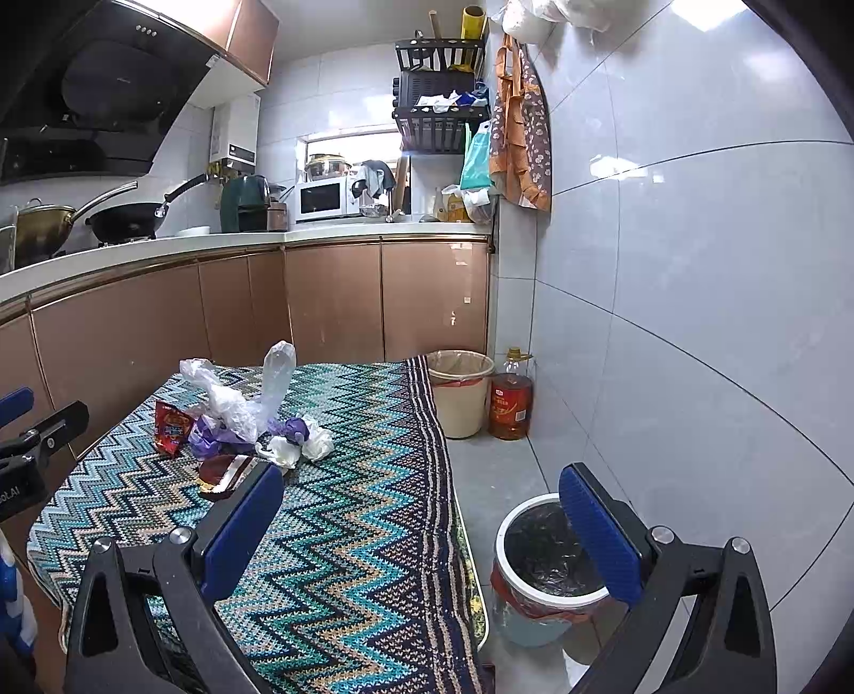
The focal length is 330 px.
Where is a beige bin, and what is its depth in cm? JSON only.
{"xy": [464, 386], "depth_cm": 113.7}
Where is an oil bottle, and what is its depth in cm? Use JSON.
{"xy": [511, 401], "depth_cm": 117.3}
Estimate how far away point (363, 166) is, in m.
1.378
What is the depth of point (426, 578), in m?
0.233
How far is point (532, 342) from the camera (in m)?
1.199
